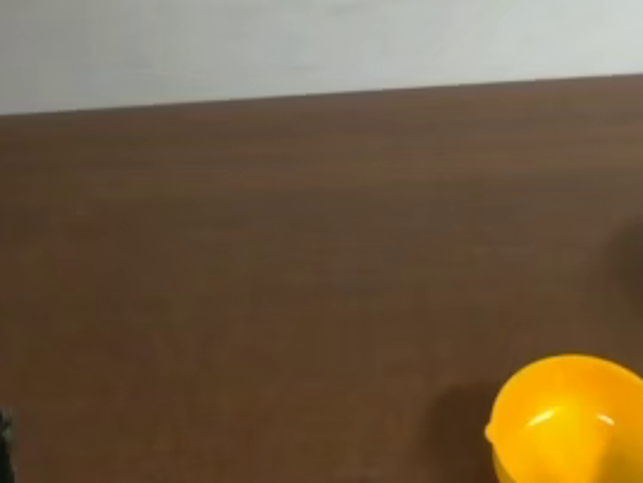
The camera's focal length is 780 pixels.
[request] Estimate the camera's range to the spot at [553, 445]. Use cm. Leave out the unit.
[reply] 29.3
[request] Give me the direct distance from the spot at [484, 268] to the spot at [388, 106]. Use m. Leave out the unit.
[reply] 0.221
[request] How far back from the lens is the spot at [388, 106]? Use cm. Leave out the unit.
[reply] 59.0
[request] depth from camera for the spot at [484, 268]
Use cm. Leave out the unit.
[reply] 40.7
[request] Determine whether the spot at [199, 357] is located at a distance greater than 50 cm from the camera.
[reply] No.
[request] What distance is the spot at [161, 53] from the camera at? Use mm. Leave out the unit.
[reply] 607
